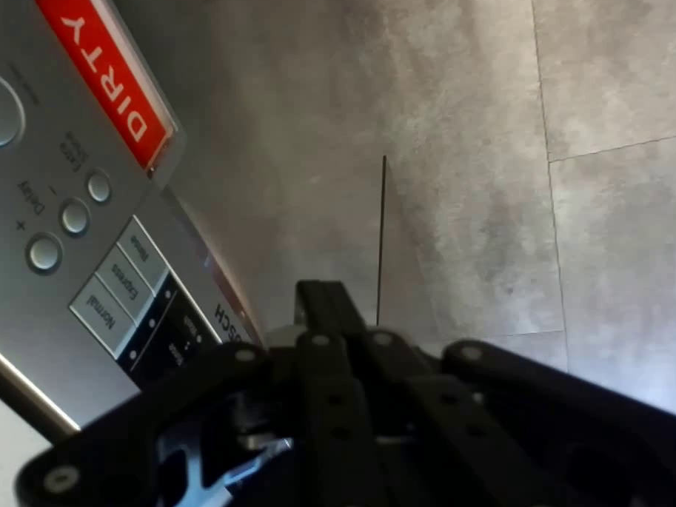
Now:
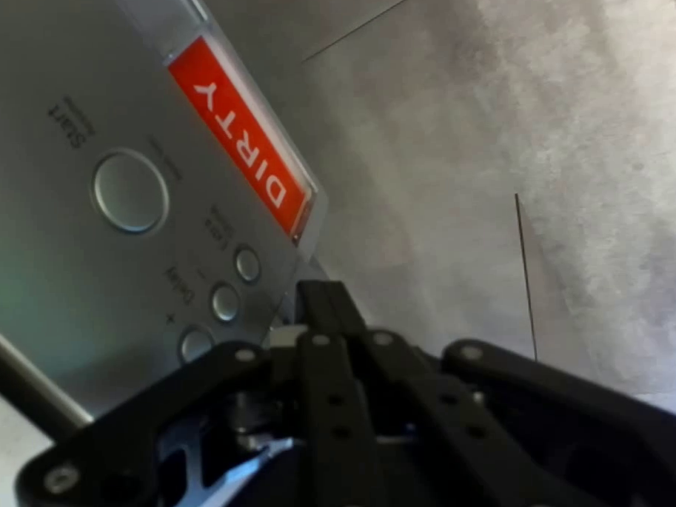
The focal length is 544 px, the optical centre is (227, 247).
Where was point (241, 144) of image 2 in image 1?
[105, 79]
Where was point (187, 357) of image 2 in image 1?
[37, 264]
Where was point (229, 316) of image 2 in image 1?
[77, 229]
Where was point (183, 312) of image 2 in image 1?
[34, 221]
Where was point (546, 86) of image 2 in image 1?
[420, 59]
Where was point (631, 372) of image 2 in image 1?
[463, 320]
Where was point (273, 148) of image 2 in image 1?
[138, 86]
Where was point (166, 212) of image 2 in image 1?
[22, 131]
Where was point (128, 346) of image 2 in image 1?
out of view
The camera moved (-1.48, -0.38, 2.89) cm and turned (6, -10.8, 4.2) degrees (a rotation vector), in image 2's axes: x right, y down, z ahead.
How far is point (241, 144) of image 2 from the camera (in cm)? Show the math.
Match in image 1: (105, 79)
Lens distortion: small
With the camera's turn undone = (105, 79) rotated by (-6, 10.8, -4.2) degrees = (202, 148)
Disparity in x = 202 - 241 = -39 px
Pixels from centre = 202 - 227 = -25 px
Depth = (focal length * move right - pixels from centre * move ahead) / disparity = (544 * (-1.48) - (-25) * 2.89) / (-39) = (-805.12 - (-72.25)) / (-39) = -732.87 / (-39) = 18.8 cm
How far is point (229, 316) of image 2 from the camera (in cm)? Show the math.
Match in image 1: (77, 229)
Lens distortion: small
With the camera's turn undone = (77, 229) rotated by (-6, 10.8, -4.2) degrees = (184, 293)
Disparity in x = 184 - 229 = -45 px
Pixels from centre = 184 - 227 = -43 px
Depth = (focal length * move right - pixels from centre * move ahead) / disparity = (544 * (-1.48) - (-43) * 2.89) / (-45) = (-805.12 - (-124.27)) / (-45) = -680.85 / (-45) = 15.1 cm
